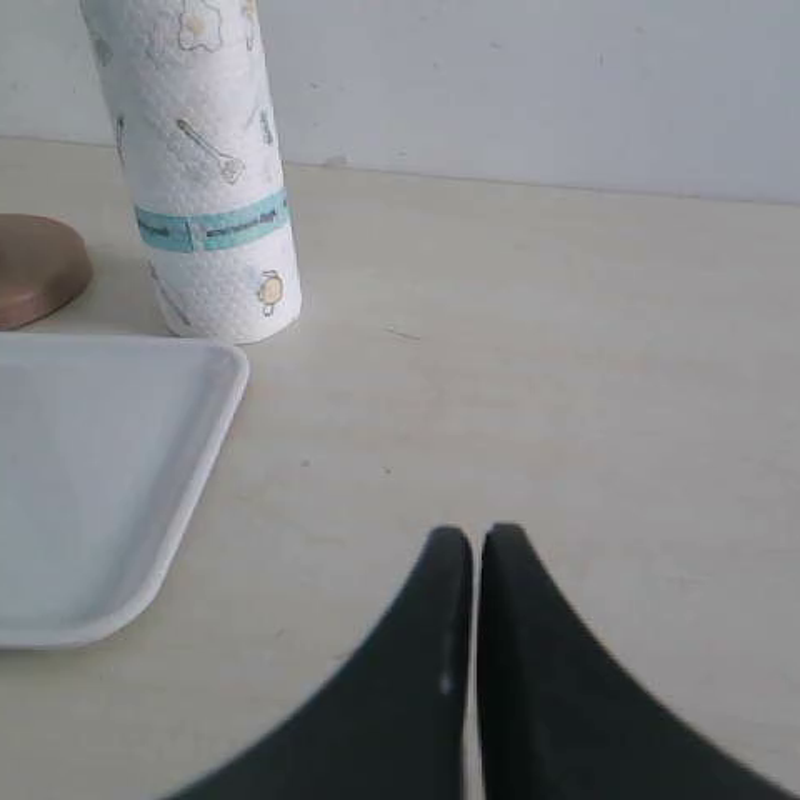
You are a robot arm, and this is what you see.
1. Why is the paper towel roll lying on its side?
The paper towel roll is actually standing upright on the table.
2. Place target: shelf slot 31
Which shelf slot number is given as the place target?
The place target is shelf slot 31.
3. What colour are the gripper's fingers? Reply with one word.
Black
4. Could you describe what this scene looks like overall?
A pale tabletop stretches back to a light wall, with most of its right side left empty. On the left are a shallow light-coloured tray, a patterned paper towel roll and part of a rounded brown object. Two dark gripper fingers reach in from the bottom of the view.
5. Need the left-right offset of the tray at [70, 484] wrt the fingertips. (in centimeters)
Left: 18.3 cm
